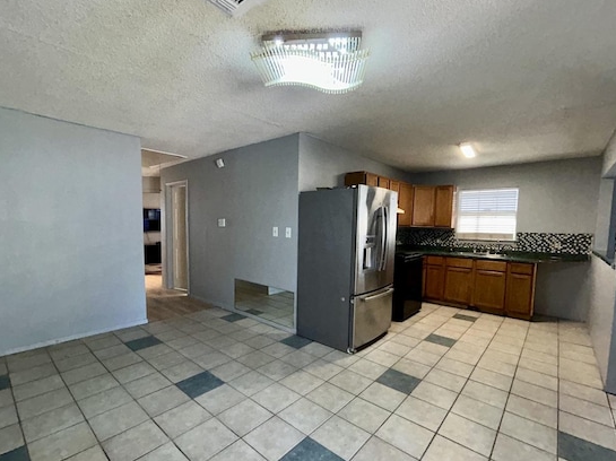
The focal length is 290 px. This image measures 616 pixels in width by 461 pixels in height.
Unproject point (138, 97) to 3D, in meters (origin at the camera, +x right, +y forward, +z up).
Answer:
(-1.48, 2.54, 1.15)

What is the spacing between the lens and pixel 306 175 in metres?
3.58

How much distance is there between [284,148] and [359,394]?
281 centimetres

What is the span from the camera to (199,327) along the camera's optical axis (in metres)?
3.64

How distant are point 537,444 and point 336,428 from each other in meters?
1.27

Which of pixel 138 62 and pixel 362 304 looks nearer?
pixel 138 62

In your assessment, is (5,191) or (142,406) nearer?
(142,406)

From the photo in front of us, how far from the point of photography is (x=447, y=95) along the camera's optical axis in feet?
7.94

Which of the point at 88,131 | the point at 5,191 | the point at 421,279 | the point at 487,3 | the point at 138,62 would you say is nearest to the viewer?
the point at 487,3

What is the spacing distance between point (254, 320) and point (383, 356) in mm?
1853

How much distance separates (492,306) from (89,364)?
5231 mm

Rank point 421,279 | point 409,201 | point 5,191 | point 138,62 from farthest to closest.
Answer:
point 409,201, point 421,279, point 5,191, point 138,62

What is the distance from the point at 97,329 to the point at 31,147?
211cm

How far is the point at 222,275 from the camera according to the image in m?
4.54

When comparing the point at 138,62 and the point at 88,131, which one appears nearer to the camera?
the point at 138,62

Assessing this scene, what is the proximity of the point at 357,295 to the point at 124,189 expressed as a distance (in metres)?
3.12

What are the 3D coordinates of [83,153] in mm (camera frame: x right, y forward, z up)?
(-2558, 3253, 867)

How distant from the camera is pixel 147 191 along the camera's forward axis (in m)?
8.78

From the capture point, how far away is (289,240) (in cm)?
357

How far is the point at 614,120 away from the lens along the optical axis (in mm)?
2875

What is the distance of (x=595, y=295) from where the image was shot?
11.3ft

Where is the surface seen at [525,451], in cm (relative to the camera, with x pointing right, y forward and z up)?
(133, 171, -136)

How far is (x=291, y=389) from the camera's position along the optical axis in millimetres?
2291
